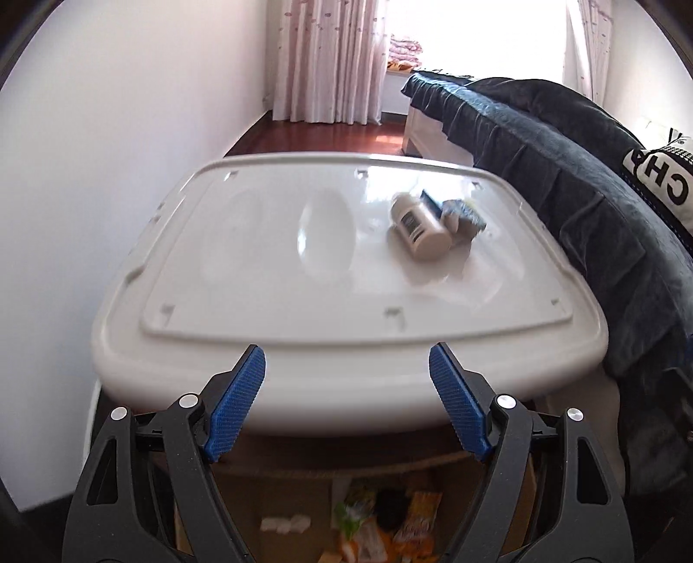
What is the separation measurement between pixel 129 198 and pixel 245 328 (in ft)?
1.97

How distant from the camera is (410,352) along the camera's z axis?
216 mm

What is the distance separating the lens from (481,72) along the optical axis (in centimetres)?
161.6

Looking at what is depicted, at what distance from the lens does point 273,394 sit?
0.18 meters

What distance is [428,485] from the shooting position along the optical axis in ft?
1.21

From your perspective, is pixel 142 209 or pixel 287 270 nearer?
pixel 287 270

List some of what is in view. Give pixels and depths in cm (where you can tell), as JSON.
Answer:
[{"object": "beige bottle", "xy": [422, 229], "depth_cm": 27.4}, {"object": "white plastic lid", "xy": [259, 259], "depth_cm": 27.6}, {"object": "cardboard box", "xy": [302, 520]}]

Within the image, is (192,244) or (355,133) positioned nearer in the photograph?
(192,244)

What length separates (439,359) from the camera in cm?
10.1

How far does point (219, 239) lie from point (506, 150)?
600 mm

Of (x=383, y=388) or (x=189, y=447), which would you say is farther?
(x=383, y=388)

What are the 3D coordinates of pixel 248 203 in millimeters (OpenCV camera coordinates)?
(-141, -109, 346)

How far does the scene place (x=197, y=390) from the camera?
6.60 inches

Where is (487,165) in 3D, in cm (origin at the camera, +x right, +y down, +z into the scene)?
(34.4, -28.7, 55.5)

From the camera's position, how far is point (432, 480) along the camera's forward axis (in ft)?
1.24

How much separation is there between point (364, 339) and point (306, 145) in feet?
4.92

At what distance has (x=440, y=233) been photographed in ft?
0.88

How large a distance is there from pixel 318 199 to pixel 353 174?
96 mm
